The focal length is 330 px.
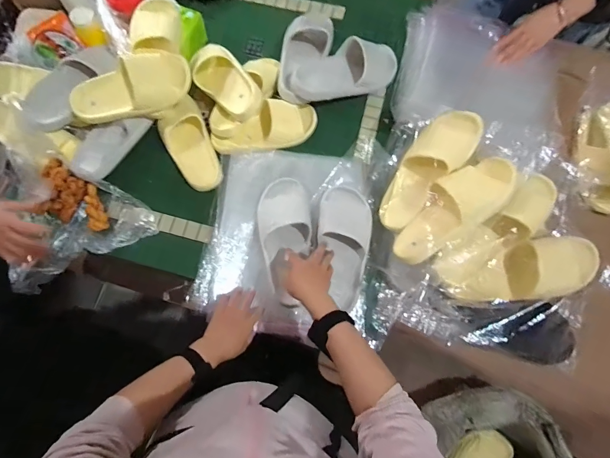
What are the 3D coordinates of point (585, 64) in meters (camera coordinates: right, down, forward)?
(0.617, -0.360, 0.798)

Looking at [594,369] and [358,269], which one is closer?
[358,269]

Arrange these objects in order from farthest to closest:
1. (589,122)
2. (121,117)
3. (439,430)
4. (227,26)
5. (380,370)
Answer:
1. (227,26)
2. (589,122)
3. (121,117)
4. (439,430)
5. (380,370)

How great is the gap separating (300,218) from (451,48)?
53.2cm

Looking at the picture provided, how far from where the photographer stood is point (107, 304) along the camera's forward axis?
3.962ft

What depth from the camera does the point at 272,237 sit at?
66.9cm

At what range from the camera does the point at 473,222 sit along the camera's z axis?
58.9 centimetres

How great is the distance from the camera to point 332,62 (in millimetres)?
762

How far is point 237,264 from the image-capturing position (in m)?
0.674

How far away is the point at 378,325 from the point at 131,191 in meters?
0.591

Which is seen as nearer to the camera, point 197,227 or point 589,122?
point 197,227

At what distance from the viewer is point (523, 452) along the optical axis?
618 mm

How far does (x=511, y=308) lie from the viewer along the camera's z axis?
2.075 feet

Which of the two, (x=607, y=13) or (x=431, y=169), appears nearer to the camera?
(x=431, y=169)

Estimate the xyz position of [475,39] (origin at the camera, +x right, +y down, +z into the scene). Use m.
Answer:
(0.389, -0.436, 0.819)

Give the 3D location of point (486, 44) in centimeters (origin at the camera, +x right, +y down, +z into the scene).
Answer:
(41.8, -42.7, 82.7)

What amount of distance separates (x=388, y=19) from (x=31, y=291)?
3.326ft

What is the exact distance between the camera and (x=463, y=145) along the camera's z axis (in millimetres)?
661

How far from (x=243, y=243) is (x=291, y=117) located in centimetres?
29.7

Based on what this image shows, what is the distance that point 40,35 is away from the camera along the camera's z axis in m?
0.730

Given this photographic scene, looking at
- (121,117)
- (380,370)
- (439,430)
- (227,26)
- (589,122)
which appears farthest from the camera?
(227,26)

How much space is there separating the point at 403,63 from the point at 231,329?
723 mm

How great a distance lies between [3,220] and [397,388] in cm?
74.9
